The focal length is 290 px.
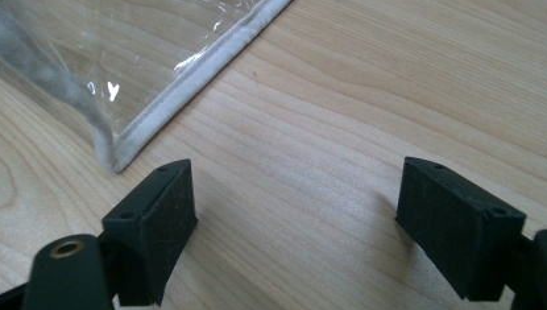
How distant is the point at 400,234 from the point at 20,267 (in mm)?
139

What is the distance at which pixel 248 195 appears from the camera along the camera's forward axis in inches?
4.55

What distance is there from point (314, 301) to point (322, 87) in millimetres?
95

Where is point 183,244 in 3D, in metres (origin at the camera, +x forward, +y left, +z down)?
(0.082, 0.026, 0.026)

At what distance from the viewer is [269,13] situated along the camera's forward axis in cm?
15.9

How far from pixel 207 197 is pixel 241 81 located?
2.43 inches

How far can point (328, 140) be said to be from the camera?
0.418 ft

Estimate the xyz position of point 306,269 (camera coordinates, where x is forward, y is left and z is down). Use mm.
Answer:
(102, -12, 41)

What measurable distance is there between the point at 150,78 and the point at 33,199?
7.3 centimetres

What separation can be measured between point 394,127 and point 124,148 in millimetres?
120

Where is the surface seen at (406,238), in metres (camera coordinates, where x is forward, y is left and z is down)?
(0.108, -0.050, 0.031)

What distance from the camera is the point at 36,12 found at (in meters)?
0.169

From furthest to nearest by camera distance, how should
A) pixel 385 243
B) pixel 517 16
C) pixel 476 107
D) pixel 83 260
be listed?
1. pixel 517 16
2. pixel 476 107
3. pixel 385 243
4. pixel 83 260

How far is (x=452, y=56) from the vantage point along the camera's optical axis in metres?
0.150

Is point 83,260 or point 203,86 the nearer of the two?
point 83,260

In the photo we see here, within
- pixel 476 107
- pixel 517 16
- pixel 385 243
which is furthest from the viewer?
pixel 517 16

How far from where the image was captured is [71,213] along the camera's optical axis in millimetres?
112

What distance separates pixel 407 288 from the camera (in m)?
0.099

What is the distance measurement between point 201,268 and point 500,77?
0.545 feet

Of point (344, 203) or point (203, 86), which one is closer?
point (344, 203)

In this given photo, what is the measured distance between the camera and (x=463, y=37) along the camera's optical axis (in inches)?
6.17

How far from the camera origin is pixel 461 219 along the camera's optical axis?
0.215 feet

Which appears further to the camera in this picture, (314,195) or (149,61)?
(149,61)
